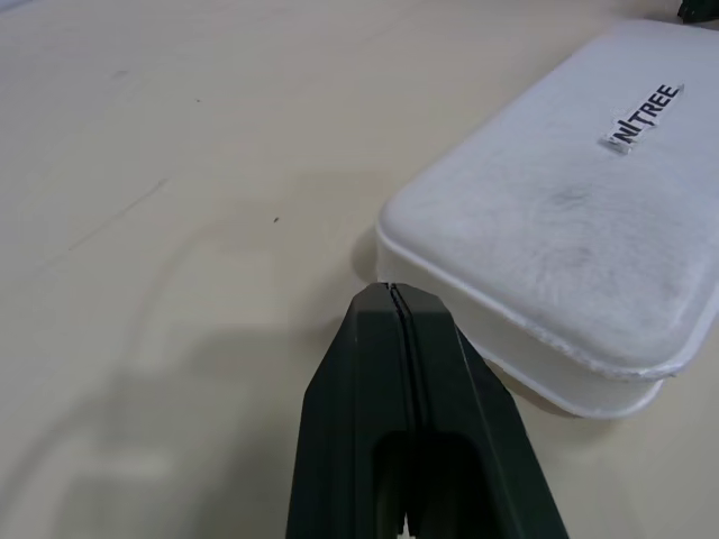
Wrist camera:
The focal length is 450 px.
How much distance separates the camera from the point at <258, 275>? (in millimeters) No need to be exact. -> 156 millimeters.
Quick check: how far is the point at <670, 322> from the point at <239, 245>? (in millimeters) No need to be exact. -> 135 millimeters.
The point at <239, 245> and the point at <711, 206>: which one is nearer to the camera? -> The point at <711, 206>.
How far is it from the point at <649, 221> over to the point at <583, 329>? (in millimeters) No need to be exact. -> 46 millimeters.
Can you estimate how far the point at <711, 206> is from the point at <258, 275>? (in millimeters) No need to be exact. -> 139 millimeters.
